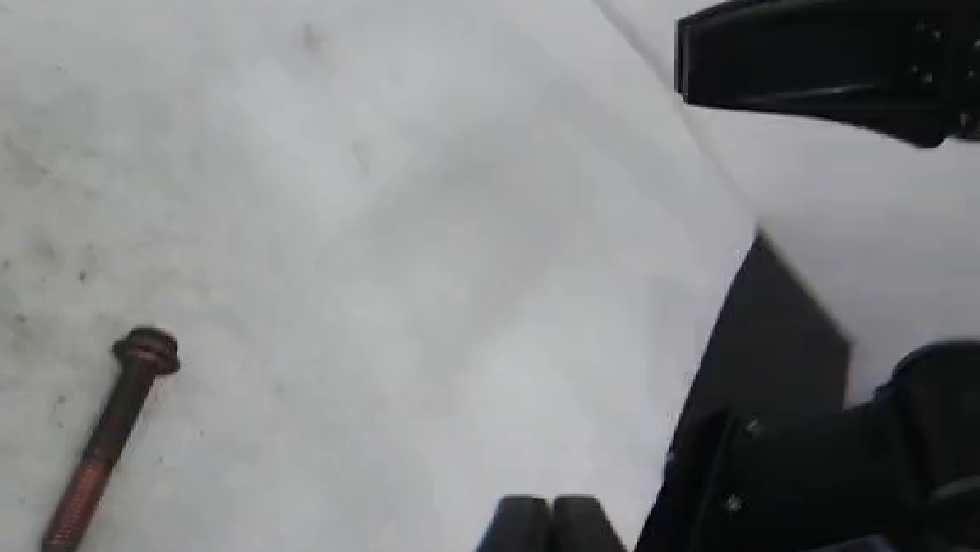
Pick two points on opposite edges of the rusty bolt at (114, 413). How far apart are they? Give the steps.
Real size ≈ 7.5 cm
Endpoints: (41, 546), (161, 329)
Size in the image = sqrt((161 - 41)^2 + (546 - 329)^2) = 248 px
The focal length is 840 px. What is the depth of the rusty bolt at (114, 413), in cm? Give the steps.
Depth = focal length * real size / size in the image = 840 * 7.5 / 248 = 25.4 cm
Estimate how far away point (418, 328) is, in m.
0.387
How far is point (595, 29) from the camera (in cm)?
67.3
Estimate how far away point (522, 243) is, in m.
0.485
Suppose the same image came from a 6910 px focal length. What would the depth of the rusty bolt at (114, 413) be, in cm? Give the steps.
Depth = focal length * real size / size in the image = 6910 * 7.5 / 248 = 209.0 cm
